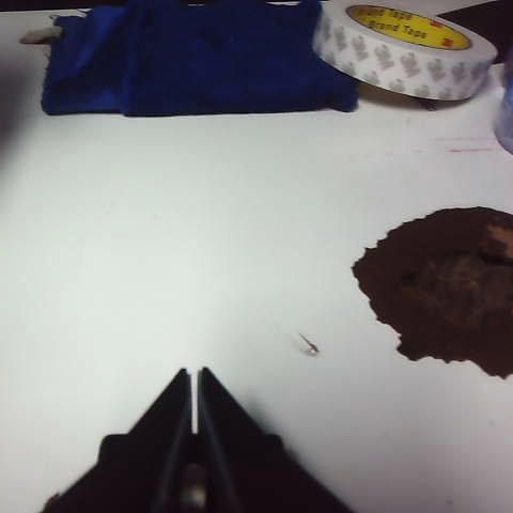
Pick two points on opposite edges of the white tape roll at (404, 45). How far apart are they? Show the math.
Real size ≈ 11.0 cm
Edge pixels: (319, 20), (483, 79)
Size in pixels = √((483 - 319)² + (79 - 20)²) = 174 px
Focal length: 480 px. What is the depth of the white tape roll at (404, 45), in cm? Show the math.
Distance = focal length × real size / size in pixels = 480 × 11.0 / 174 = 30.3 cm
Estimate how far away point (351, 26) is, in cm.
30.1
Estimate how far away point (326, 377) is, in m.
0.171
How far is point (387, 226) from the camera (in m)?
0.230
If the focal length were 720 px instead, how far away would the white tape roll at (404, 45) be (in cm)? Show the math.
Distance = focal length × real size / size in pixels = 720 × 11.0 / 174 = 45.5 cm
